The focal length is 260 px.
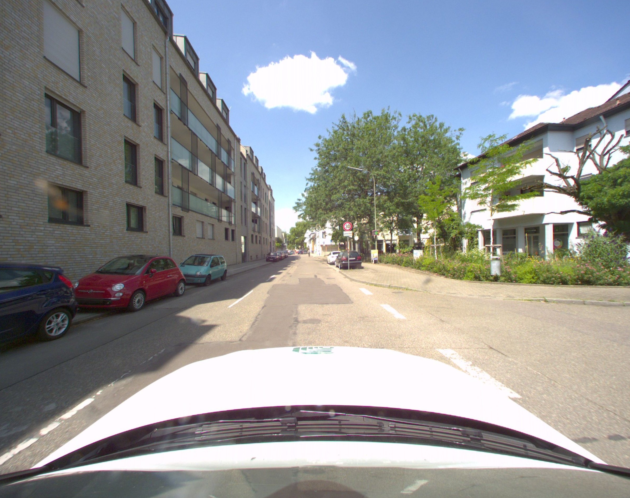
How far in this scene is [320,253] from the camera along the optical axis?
65.0 metres

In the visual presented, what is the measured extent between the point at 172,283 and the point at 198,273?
301cm

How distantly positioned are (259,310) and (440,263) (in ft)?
36.5

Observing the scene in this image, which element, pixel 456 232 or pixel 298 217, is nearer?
pixel 456 232

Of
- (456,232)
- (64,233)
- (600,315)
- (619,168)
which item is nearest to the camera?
(600,315)

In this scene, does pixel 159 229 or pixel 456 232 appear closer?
pixel 159 229

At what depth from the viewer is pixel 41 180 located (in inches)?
297

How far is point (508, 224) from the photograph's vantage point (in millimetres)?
22234

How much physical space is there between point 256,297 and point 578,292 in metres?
9.95

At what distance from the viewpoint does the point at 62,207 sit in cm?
846

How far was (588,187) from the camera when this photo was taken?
38.2ft

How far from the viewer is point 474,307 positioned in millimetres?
6639

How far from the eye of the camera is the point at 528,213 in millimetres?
19280

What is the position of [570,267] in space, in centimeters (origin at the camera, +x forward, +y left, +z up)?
(934, -913, -67)

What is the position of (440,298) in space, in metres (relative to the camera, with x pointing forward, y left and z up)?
(7.81, -3.77, -1.49)

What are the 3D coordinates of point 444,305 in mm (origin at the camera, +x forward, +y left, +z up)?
(6873, -3439, -1493)

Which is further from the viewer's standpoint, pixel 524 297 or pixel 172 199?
pixel 172 199

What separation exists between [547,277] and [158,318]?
487 inches

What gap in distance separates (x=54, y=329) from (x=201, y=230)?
609 inches

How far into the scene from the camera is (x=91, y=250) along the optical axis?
9240 millimetres

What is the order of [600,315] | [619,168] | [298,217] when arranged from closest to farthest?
[600,315], [619,168], [298,217]

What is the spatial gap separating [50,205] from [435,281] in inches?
556

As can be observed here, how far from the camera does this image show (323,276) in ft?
49.0
